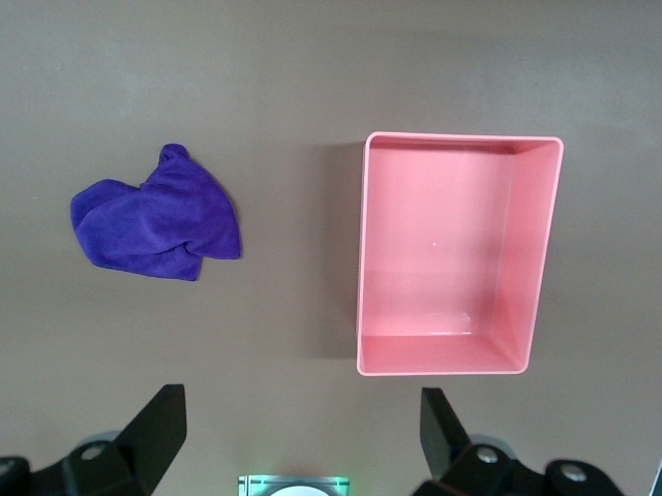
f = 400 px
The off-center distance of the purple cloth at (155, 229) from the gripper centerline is 8.8in to the left.
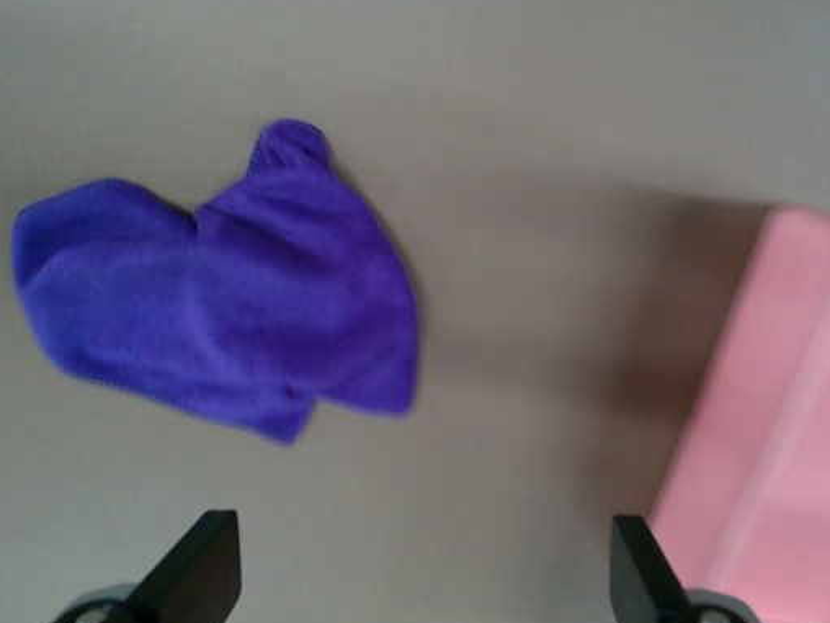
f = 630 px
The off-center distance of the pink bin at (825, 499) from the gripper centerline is 9.7in to the right.
